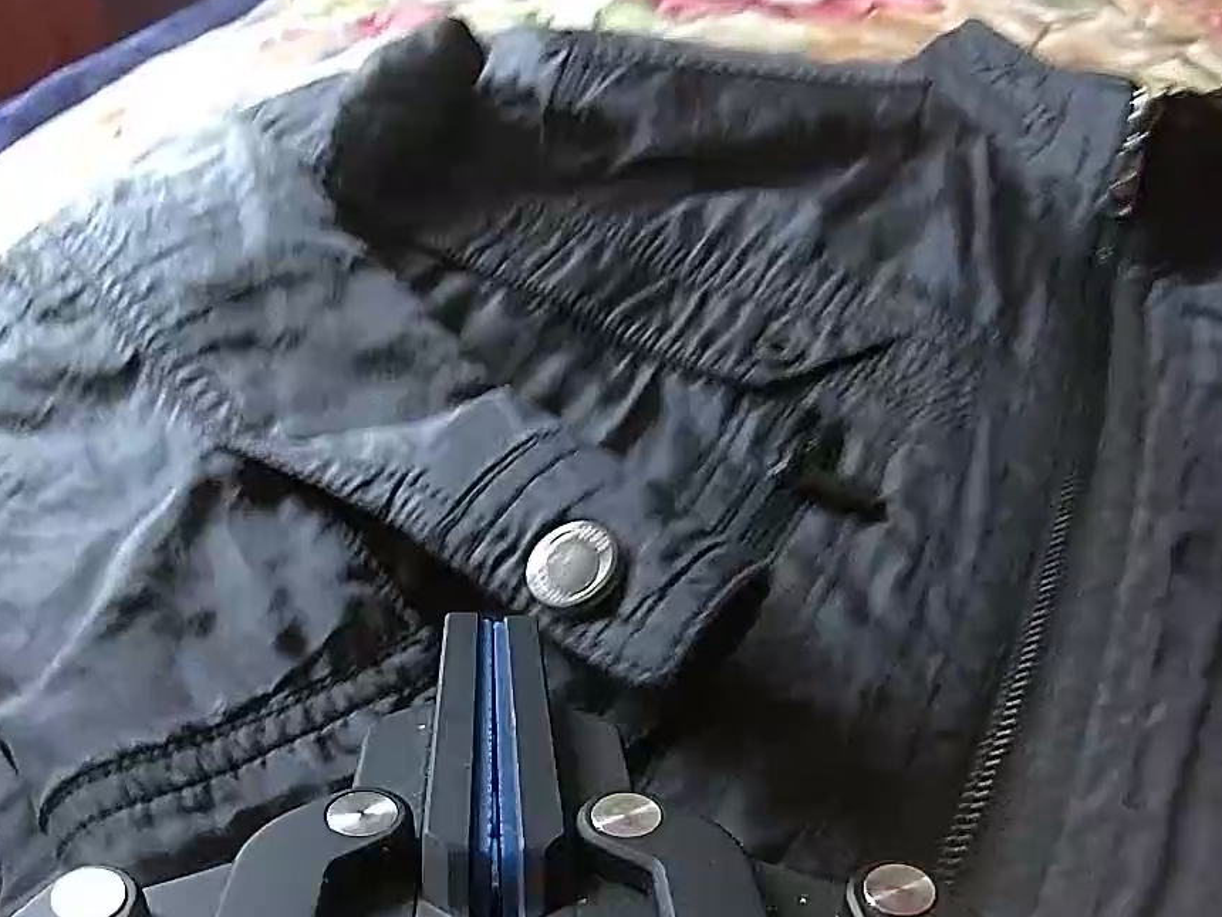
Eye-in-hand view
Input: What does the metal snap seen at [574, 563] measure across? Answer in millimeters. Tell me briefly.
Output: The metal snap seen at [574, 563] has a width of 16mm.
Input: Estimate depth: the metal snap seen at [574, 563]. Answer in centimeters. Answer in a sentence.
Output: The estimated depth of the metal snap seen at [574, 563] from the camera is 13.5cm.
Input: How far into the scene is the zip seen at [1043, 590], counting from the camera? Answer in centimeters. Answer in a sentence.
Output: Looking through the camera, the zip seen at [1043, 590] is about 14.5cm away.
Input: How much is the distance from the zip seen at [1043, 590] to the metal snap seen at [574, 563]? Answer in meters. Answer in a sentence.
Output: The straight-line distance between the zip seen at [1043, 590] and the metal snap seen at [574, 563] is 0.098m.
